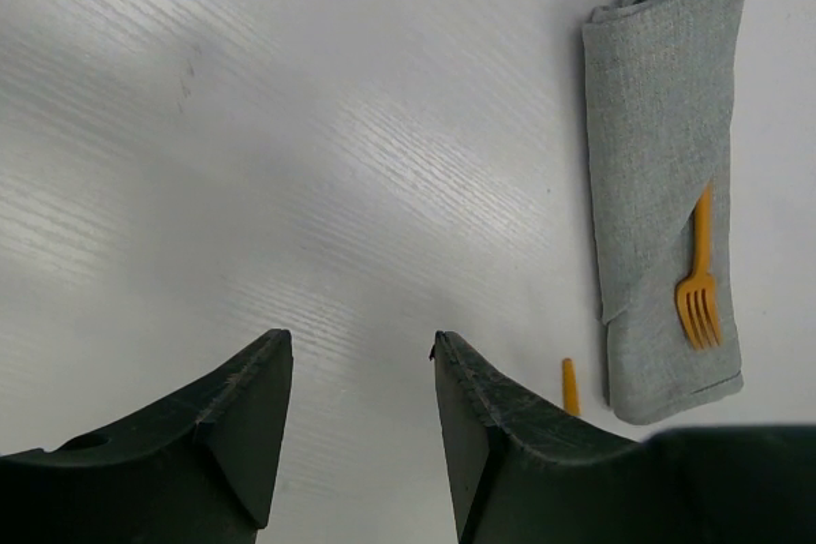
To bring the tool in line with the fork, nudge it right.
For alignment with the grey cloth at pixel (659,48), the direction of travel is right.
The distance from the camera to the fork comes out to 0.33 m.
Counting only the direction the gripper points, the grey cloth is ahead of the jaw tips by 0.14 m.
